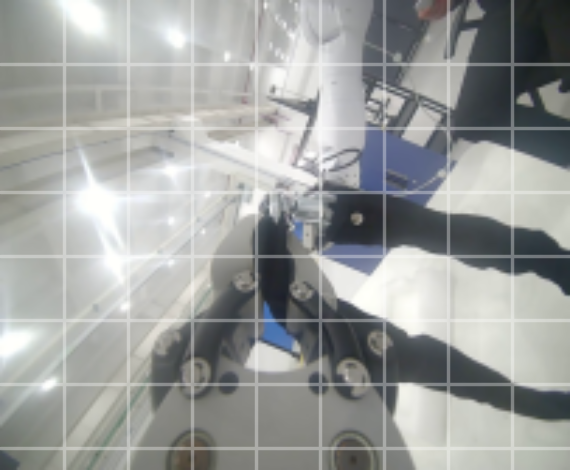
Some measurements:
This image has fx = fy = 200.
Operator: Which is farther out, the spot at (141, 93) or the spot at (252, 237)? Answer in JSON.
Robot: {"result": "spot at (141, 93)"}
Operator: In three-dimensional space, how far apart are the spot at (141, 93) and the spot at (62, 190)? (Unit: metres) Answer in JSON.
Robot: {"result_m": 1.665}
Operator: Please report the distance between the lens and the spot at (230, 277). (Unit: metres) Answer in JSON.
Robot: {"result_m": 0.098}
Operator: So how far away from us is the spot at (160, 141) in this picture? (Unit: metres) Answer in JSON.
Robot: {"result_m": 3.236}
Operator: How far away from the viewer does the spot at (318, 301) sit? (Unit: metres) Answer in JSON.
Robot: {"result_m": 0.081}
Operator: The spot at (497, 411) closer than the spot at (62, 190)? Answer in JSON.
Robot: {"result": true}
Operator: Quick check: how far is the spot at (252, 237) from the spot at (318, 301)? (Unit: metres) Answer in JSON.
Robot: {"result_m": 0.051}
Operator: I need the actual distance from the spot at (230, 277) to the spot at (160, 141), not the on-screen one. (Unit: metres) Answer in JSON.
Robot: {"result_m": 3.935}
